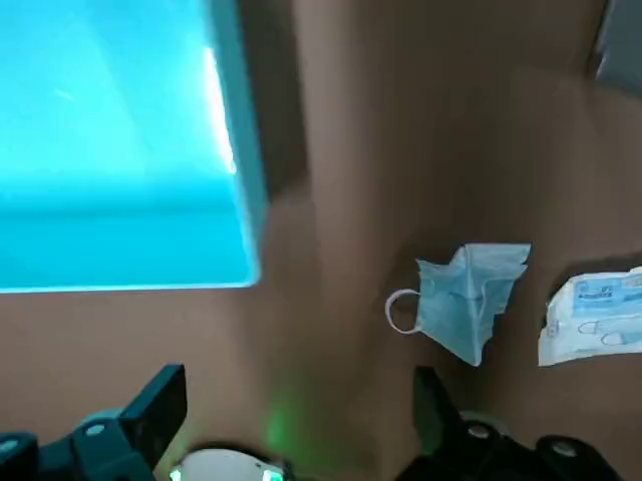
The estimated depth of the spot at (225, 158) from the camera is 32.8 centimetres.
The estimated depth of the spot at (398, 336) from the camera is 44.4 centimetres.
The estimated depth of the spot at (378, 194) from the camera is 34.1 centimetres.
